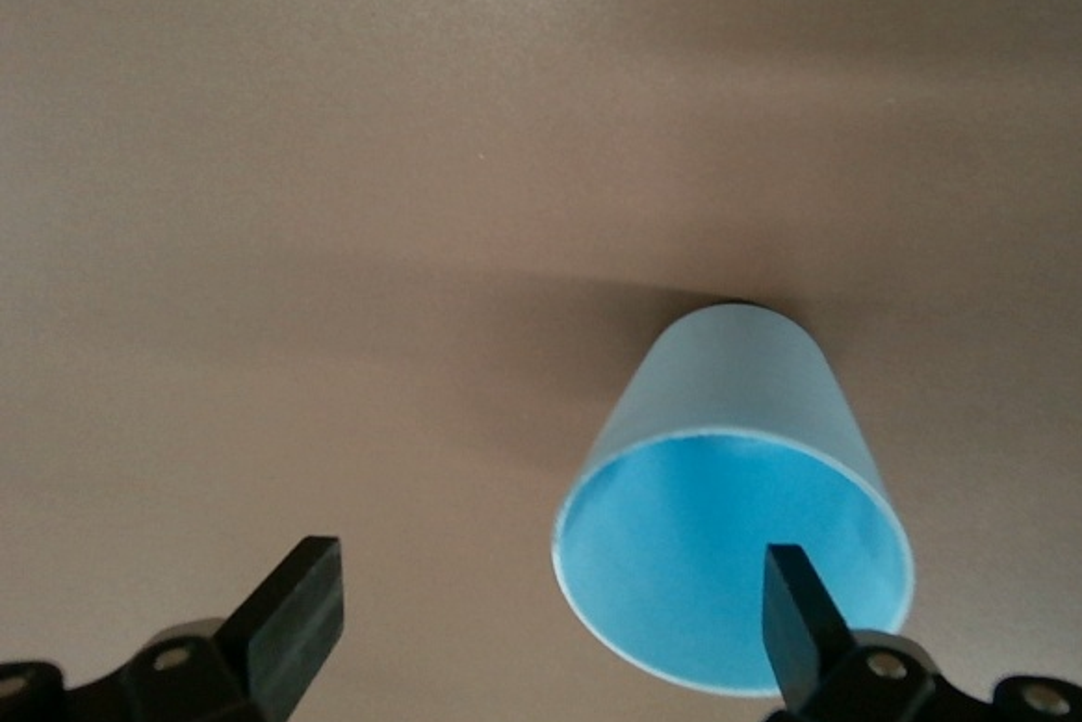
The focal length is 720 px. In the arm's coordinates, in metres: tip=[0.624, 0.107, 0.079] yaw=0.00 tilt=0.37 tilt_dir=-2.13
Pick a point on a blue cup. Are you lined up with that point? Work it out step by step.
Blue cup: at (732, 453)
Spot straight below the gripper: (562, 556)
Error right in the picture ~ 0.038 m
Error up in the picture ~ -0.017 m, after correcting for the viewing angle (in raw pixels, the point is above the landing spot)
Picture right, in the arm's axes = (cos(yaw), sin(yaw)) = (cos(0.00), sin(0.00)) = (1.000, 0.000)
Picture up, in the arm's axes = (-sin(yaw), cos(yaw)) = (0.000, 1.000)
Move = error right * picture right + error up * picture up = 0.038 * (1.000, 0.000) + (-0.017) * (0.000, 1.000) = (0.038, -0.017) m
Target = tip + move = (0.624, 0.107) + (0.038, -0.017) = (0.662, 0.090) m
Length of the move = sqrt(0.038**2 + (-0.017)**2) = 0.042 m
Lined up (within 0.02 m)? 0.042 >= 0.02, so no
